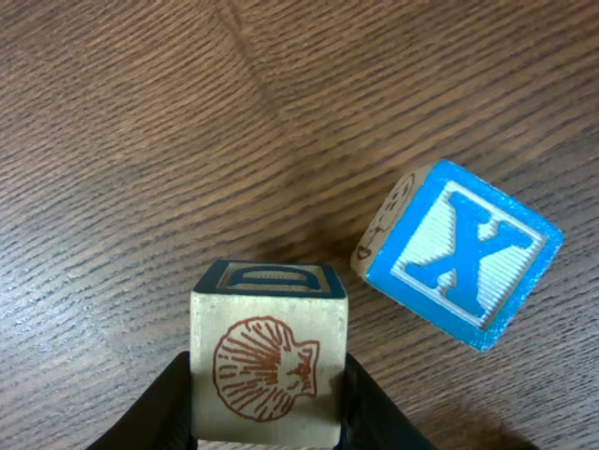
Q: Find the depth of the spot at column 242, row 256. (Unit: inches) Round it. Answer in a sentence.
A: Its depth is about 5 inches.
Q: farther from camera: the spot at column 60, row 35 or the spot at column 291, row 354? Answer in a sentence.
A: The spot at column 60, row 35 is deeper.
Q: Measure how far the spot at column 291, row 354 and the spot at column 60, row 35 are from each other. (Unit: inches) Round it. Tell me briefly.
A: Somewhere around 4 inches.
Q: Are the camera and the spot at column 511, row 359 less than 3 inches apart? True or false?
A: false
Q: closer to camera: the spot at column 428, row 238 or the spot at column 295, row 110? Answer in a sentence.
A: That would be the spot at column 428, row 238.
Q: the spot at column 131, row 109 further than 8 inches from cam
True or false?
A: false
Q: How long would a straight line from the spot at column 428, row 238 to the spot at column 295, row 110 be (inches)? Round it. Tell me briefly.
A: Roughly 2 inches.
